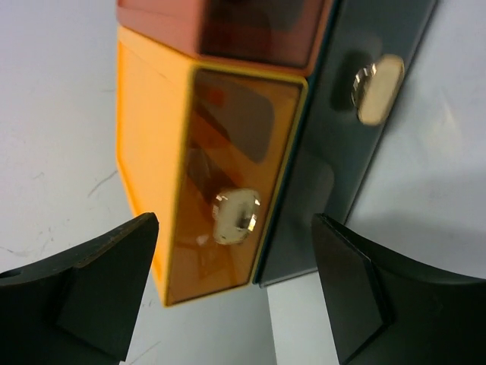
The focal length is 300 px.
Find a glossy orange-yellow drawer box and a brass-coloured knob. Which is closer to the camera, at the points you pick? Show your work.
Glossy orange-yellow drawer box: at (148, 144), depth ~ 22.7 cm
Brass-coloured knob: at (236, 217), depth ~ 17.6 cm
Depths: 17.6 < 22.7
Closer to the camera: brass-coloured knob
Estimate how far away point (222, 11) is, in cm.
13.0
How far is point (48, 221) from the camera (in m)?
0.379
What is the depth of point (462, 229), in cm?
18.0
